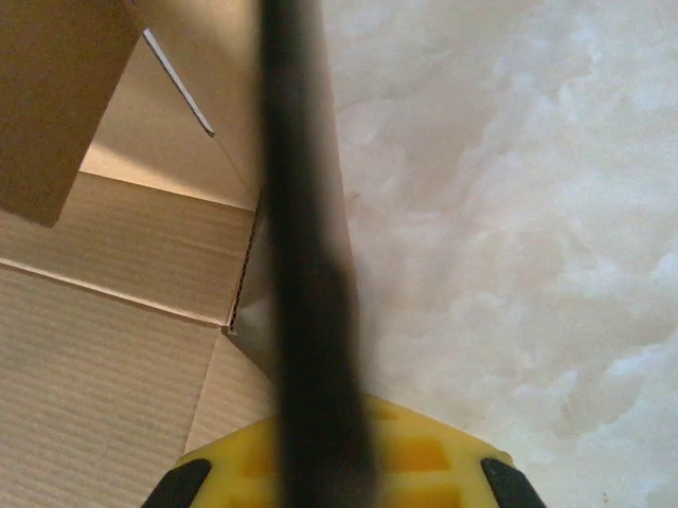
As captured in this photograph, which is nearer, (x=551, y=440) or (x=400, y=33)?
(x=551, y=440)

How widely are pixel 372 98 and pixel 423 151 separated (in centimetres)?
3.8

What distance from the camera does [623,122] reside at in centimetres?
15.2

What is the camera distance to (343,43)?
0.675 ft

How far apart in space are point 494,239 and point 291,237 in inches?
3.20

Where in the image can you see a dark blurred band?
(302,213)

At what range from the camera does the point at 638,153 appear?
0.147m

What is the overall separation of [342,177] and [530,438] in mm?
123

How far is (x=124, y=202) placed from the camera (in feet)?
0.612

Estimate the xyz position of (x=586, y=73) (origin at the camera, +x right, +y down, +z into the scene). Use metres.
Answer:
(0.097, -0.073, 0.162)

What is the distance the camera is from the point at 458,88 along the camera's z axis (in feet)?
0.585

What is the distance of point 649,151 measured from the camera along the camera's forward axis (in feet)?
0.481

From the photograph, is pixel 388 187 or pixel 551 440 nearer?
pixel 551 440

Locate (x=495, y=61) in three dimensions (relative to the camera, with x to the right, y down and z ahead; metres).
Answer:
(0.066, -0.084, 0.176)

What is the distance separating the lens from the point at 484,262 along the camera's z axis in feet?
0.506

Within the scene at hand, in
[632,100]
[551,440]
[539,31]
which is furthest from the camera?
[539,31]

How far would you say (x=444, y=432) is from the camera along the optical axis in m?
0.072

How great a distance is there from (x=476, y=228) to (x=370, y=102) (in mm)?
78
